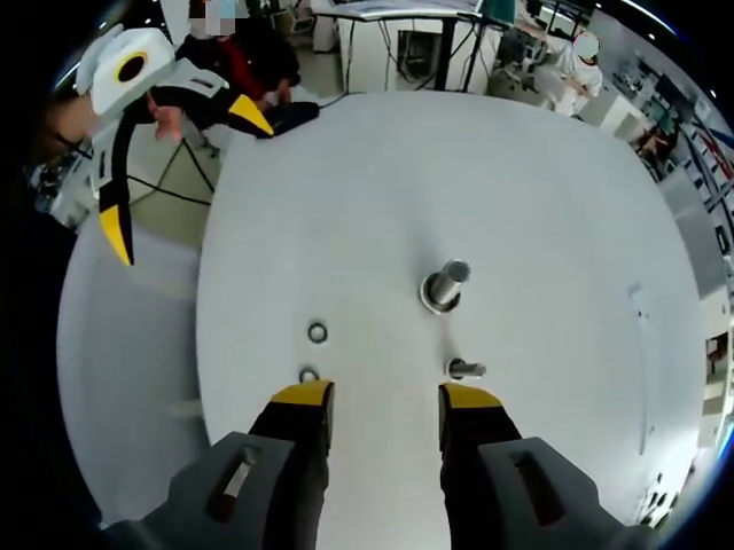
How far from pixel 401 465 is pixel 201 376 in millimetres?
217

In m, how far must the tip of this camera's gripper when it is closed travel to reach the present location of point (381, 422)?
0.082

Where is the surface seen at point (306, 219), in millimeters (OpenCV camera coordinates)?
(-75, -67, 252)

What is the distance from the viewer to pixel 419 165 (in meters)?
0.277

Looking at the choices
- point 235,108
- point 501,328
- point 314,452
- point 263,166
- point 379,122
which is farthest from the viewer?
point 379,122

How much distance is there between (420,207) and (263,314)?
0.197 metres

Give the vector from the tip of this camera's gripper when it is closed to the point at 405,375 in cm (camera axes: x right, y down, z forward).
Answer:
(2.1, 1.9, 7.1)

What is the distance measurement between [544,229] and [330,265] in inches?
10.12

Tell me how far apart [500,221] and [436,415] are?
0.216 metres

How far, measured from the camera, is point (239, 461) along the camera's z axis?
5.1cm

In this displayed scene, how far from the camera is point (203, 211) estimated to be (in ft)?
3.564

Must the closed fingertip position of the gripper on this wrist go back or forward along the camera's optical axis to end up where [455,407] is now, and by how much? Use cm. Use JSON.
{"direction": "back", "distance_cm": 4.8}

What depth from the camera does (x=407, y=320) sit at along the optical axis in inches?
8.39

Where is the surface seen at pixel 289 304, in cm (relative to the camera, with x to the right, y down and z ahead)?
(-8.2, 2.2, 22.0)

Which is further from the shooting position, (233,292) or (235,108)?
(233,292)

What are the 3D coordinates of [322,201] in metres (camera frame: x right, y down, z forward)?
(-0.060, -0.090, 0.260)

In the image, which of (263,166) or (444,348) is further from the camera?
(263,166)

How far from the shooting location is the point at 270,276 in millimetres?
230

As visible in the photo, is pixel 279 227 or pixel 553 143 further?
pixel 553 143

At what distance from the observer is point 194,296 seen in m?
0.232

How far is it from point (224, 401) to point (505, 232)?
1.147 ft

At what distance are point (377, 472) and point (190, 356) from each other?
23.2cm

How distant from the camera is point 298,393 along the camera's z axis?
0.093 meters

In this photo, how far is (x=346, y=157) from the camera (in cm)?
28.4

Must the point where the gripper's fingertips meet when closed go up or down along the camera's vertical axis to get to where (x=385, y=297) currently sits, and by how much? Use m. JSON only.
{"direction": "up", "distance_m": 0.047}

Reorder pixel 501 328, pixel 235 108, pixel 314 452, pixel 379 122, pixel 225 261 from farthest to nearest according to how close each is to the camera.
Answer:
pixel 379 122 > pixel 225 261 > pixel 501 328 > pixel 235 108 > pixel 314 452

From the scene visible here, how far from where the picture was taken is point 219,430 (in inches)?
6.87
